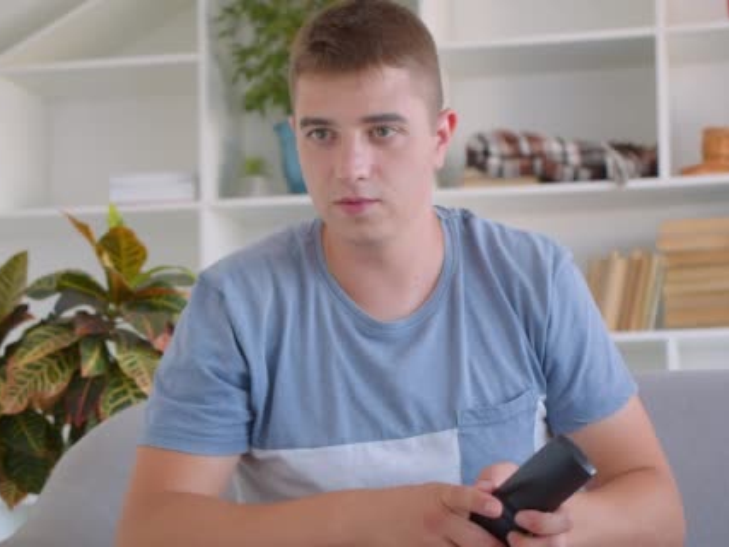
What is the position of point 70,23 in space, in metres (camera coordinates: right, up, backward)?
(-0.89, 0.75, -3.52)

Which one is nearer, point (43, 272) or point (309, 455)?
point (309, 455)

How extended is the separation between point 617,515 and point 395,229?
42 cm

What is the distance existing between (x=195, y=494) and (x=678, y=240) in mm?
2197

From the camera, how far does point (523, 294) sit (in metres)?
1.46

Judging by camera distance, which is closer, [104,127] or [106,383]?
[106,383]

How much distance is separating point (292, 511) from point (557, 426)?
396 mm

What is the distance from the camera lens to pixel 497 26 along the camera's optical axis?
11.8 feet

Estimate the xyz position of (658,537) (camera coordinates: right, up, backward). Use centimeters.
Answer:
(33, -30, -131)

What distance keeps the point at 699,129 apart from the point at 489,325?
221 cm

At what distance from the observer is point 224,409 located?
4.52 feet

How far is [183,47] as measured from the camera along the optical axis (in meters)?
3.78

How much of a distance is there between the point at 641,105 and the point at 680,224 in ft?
1.49

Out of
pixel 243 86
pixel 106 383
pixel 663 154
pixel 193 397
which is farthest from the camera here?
pixel 243 86

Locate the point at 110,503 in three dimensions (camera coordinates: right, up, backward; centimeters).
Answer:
(-37, -33, -168)

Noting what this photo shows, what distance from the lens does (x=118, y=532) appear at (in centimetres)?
135

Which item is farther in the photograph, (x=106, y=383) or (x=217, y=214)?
(x=217, y=214)

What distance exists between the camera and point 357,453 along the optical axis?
55.2 inches

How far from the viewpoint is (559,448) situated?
98cm

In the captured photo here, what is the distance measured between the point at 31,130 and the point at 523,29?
5.18 feet

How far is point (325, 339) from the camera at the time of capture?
1442 millimetres

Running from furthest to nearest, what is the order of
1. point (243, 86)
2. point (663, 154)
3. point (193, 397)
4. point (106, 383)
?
point (243, 86) > point (663, 154) > point (106, 383) > point (193, 397)

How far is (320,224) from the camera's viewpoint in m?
1.55
